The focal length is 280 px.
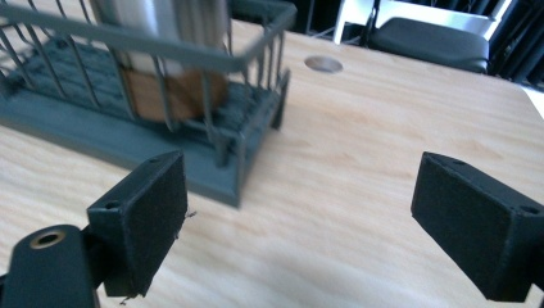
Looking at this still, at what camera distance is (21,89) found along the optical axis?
0.23 metres

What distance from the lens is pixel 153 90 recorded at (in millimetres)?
158

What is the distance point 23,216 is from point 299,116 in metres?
0.22

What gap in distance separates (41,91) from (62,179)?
8.5 cm

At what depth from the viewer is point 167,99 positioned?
15.9 centimetres

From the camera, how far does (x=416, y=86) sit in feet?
1.10

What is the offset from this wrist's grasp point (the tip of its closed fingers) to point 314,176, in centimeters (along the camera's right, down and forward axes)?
(2.4, 1.1, 10.0)

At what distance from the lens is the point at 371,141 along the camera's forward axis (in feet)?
0.82

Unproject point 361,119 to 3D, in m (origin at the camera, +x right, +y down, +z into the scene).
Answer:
(0.088, -0.033, 0.274)

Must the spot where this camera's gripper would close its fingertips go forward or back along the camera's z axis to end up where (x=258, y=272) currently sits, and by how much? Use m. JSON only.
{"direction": "forward", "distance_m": 0.043}

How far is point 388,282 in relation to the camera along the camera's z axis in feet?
0.51

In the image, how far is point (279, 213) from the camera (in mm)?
185

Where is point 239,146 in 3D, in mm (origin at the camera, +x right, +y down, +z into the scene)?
(-18, -4, 159)

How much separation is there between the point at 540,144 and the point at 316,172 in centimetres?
23.3

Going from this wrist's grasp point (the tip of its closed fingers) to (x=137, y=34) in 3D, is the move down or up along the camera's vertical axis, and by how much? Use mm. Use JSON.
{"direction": "up", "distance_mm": 62}

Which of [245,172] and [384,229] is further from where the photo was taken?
[245,172]

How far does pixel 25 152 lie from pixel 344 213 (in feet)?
0.78

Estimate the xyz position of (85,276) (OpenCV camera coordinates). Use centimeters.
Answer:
(-3.2, 2.1, 4.8)

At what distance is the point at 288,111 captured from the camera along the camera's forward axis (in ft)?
0.90

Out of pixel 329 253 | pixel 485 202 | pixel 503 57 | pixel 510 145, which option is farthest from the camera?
pixel 503 57

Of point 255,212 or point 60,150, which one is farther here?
point 60,150

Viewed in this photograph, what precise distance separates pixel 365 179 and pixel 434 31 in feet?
3.56

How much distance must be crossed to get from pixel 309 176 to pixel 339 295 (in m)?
0.09

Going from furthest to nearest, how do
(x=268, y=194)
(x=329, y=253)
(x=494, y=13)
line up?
(x=494, y=13)
(x=268, y=194)
(x=329, y=253)

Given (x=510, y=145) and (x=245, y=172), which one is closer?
(x=245, y=172)

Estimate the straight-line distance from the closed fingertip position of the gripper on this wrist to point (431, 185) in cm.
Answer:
4.9

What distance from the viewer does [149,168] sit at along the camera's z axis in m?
0.08
